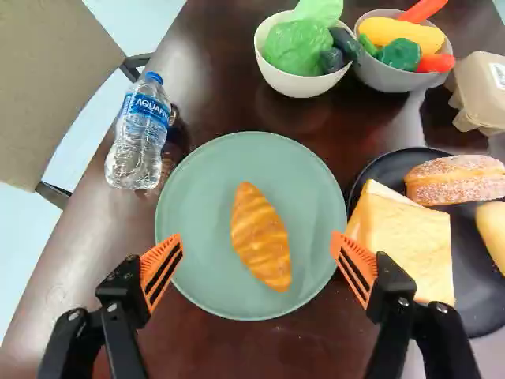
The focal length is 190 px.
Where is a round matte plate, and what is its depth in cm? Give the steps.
Position in the image: (295, 181)
Endpoints: (227, 318), (270, 134)
Size in the image = √((270 − 227)² + (318 − 134)²) = 189 px
Real size ≈ 25.7 cm
Depth = focal length × real size / size in the image = 190 × 25.7 / 189 = 25.8 cm
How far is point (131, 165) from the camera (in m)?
0.241
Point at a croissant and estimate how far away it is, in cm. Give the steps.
Position in the image: (260, 242)
Endpoints: (235, 197), (289, 285)
Size in the image = √((289 − 235)² + (285 − 197)²) = 103 px
Real size ≈ 12.4 cm
Depth = focal length × real size / size in the image = 190 × 12.4 / 103 = 22.9 cm
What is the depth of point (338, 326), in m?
0.225
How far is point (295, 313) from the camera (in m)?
0.231
